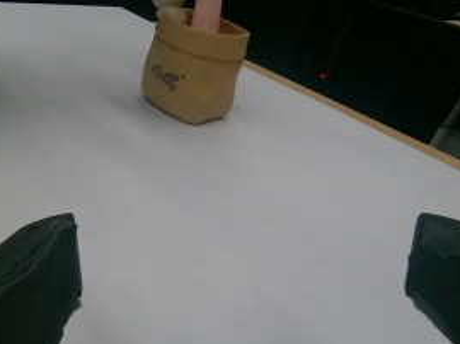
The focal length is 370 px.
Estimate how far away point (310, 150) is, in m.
0.335
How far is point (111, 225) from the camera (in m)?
0.200
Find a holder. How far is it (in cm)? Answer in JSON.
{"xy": [193, 68], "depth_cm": 29.5}
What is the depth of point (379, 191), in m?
0.298
